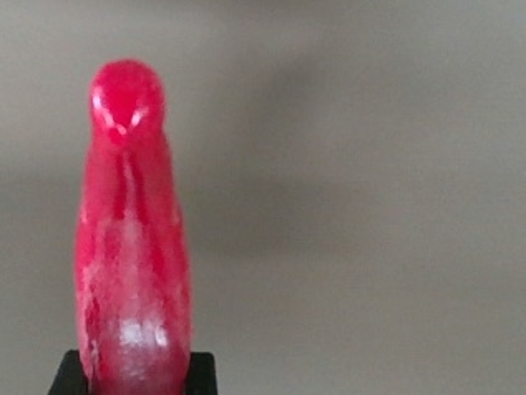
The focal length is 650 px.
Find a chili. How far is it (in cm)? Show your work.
Position in the image: (131, 287)
Opposite edges: (75, 298), (191, 298)
Size in pixels = 191 − 75 = 116 px
Actual size ≈ 2.5 cm
Depth = focal length × actual size / size in pixels = 650 × 2.5 / 116 = 14.0 cm
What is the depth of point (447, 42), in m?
0.207
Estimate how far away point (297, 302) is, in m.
0.256
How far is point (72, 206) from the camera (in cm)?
25.0
